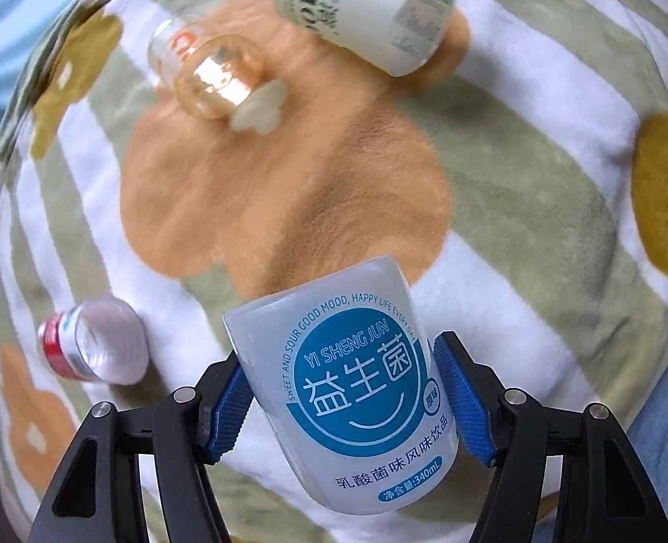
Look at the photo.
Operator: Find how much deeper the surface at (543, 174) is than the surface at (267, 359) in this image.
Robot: By about 3.7 centimetres.
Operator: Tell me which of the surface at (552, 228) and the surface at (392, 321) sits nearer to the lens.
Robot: The surface at (392, 321) is the nearer one.
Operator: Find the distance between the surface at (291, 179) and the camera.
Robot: Estimated at 16.8 centimetres.
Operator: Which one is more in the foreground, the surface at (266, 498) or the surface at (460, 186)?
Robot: The surface at (460, 186) is nearer.
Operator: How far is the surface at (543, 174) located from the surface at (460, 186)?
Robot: Close to 4.4 centimetres.
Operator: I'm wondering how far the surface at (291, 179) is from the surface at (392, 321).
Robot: I'd say 11.1 centimetres.
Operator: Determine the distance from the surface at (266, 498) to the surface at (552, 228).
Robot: Around 24.1 centimetres, point to point.
